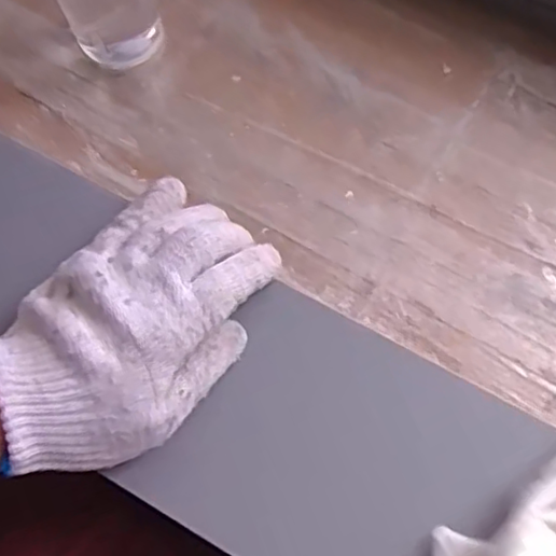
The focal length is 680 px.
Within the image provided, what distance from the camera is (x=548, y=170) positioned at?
40.3 cm

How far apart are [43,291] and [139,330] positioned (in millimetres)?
66

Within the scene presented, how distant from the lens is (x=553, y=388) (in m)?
0.367

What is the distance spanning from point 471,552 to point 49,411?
0.660 feet

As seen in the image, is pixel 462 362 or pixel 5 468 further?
pixel 462 362

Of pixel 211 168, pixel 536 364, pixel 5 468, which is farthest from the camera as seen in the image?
pixel 211 168

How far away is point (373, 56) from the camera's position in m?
0.438

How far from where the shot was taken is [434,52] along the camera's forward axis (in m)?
0.435

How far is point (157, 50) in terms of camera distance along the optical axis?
1.414 feet

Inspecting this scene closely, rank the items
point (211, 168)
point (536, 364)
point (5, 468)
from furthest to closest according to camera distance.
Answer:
point (211, 168), point (536, 364), point (5, 468)

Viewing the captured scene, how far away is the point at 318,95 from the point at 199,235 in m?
0.144

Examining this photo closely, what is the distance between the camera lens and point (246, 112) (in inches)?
16.75

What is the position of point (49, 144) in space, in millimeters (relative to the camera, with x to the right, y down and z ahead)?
(-142, -84, 418)

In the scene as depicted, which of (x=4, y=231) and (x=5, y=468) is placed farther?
(x=4, y=231)

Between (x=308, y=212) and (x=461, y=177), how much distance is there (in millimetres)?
97

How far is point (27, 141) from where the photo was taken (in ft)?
1.374

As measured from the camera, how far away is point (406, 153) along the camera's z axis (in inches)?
16.27

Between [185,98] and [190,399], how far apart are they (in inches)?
7.76

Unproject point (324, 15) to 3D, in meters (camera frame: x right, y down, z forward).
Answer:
(0.033, -0.183, 0.451)

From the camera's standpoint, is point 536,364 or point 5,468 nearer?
point 5,468

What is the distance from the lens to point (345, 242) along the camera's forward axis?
0.396 meters

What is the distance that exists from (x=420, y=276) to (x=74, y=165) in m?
0.218

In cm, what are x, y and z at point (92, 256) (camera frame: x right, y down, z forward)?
(-9.5, -1.2, 35.1)
